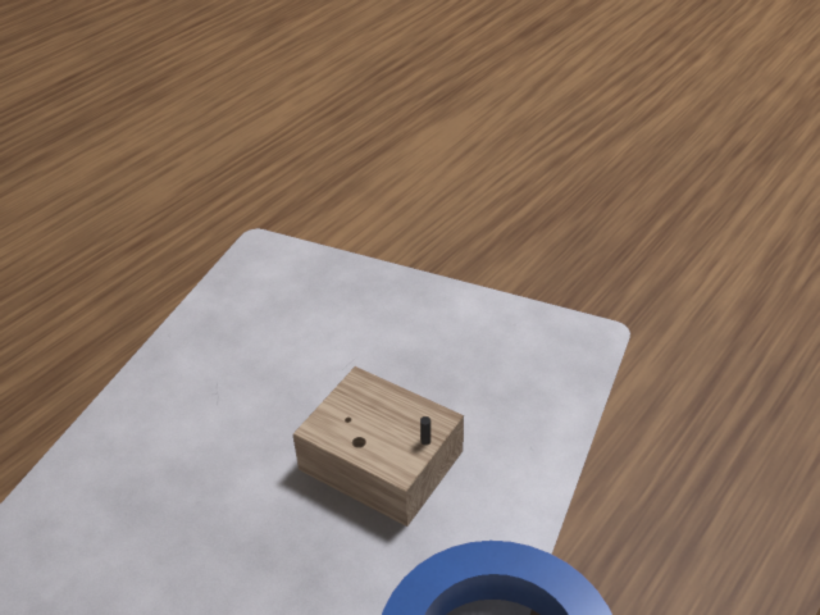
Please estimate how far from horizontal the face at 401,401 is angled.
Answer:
0°
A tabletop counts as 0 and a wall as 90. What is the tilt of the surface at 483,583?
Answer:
90°
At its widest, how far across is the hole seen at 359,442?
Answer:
0.3 inches
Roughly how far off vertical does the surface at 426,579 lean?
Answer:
90°
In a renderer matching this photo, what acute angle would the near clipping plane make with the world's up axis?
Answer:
43°
